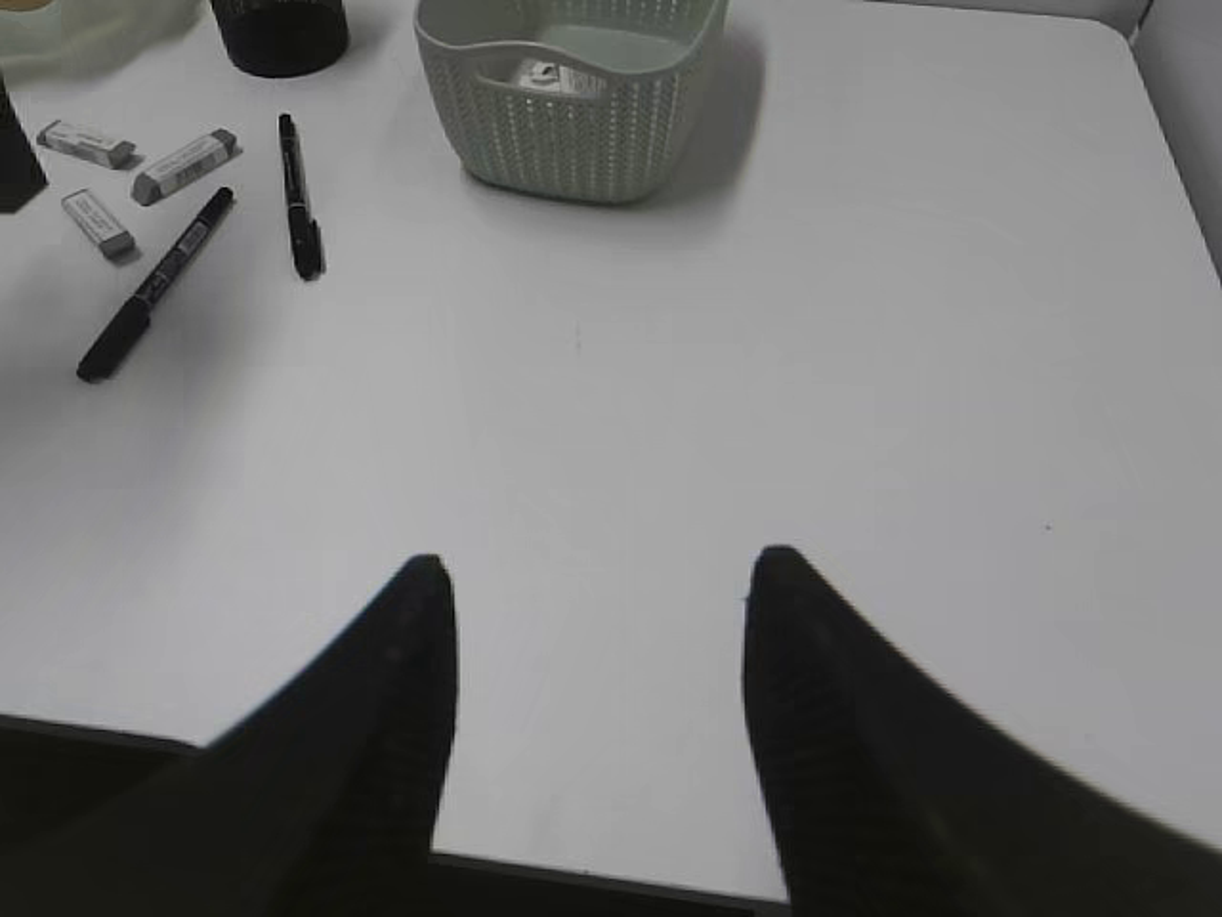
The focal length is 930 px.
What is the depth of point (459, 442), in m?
0.41
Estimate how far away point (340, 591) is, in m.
0.37
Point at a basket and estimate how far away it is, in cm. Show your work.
Pixel: (575, 106)
Opposite edges: (434, 103), (701, 103)
Size in pixels = 701 − 434 = 267 px
Actual size ≈ 13.9 cm
Depth = focal length × actual size ÷ size in pixels = 930 × 13.9 ÷ 267 = 48.4 cm
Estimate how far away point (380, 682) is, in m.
0.09
